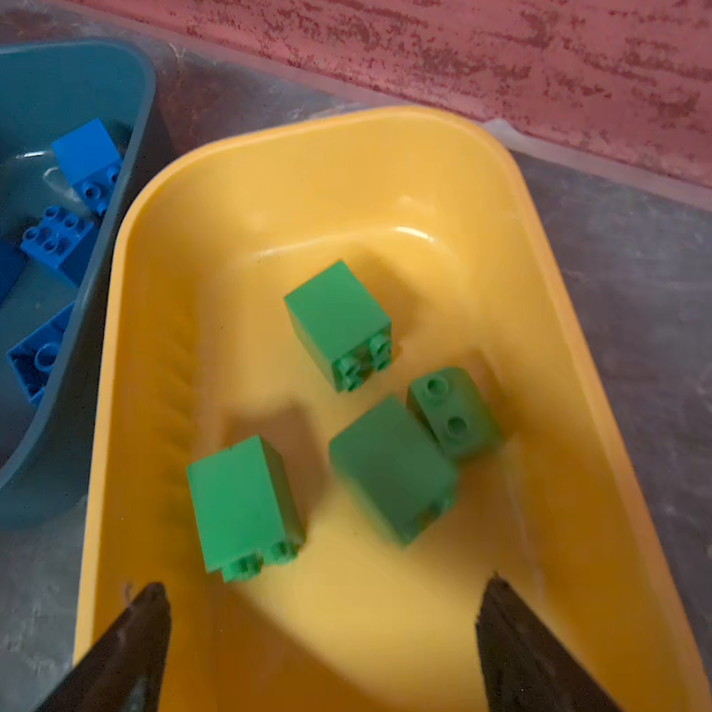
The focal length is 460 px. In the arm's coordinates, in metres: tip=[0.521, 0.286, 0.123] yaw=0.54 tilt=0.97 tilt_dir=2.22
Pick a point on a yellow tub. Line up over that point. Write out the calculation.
Yellow tub: pixel (309, 176)
Spot straight below the gripper: (352, 612)
Gap right in the image ≈ -0.009 m
Gap up in the image ≈ 0.171 m
Image right, in the arm's axes = (cos(yaw), sin(yaw)) = (cos(0.54), sin(0.54)) = (0.858, 0.514)
Image up, in the arm's axes = (-sin(yaw), cos(yaw)) = (-0.514, 0.858)
Move = gap right * image right + gap up * image up = -0.009 * (0.858, 0.514) + 0.171 * (-0.514, 0.858) = (-0.096, 0.142) m
Goal = tip + move = (0.521, 0.286) + (-0.096, 0.142) = (0.425, 0.428) m
Length of the move = sqrt((-0.096)^2 + 0.142^2) = 0.171 m
Lined up before the move (within 0.02 m)? 0.171 >= 0.02, so no
